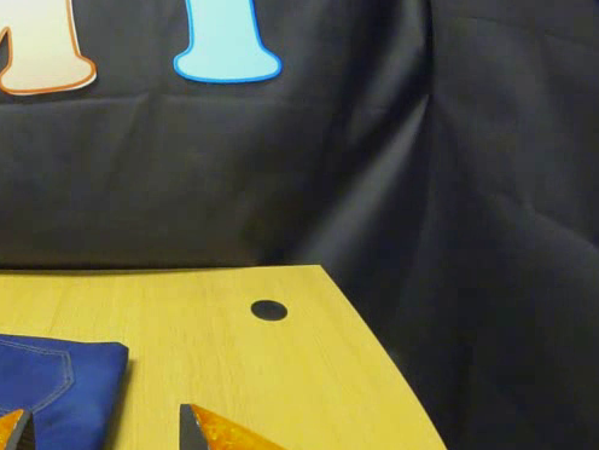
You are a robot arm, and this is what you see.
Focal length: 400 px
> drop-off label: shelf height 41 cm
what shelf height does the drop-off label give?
the label gives a shelf height of 41 cm.
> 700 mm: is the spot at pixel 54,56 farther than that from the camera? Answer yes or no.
No.
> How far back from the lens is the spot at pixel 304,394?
Around 403 mm.
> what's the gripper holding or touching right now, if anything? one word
nothing
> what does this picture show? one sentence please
a light wooden table with folded blue denim on it, in front of a black cloth backdrop with parts of two cutout letters, and orange gripper tips at the bottom edge.
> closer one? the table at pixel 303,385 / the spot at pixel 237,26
The table at pixel 303,385.
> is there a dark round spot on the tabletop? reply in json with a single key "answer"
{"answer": "yes"}
